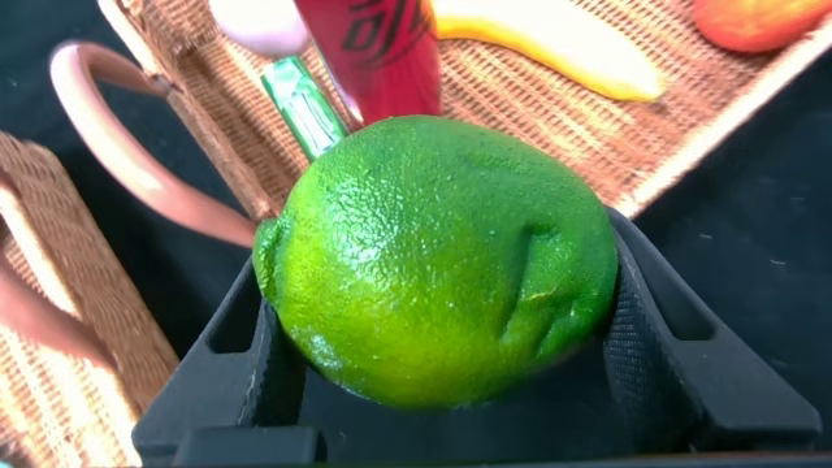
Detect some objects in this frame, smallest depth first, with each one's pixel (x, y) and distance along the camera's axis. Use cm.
1. red can: [381, 56], 16.3 cm
2. yellow banana: [560, 35], 24.3 cm
3. wicker basket: [629, 154], 24.3 cm
4. green shiny packet: [291, 87], 24.4 cm

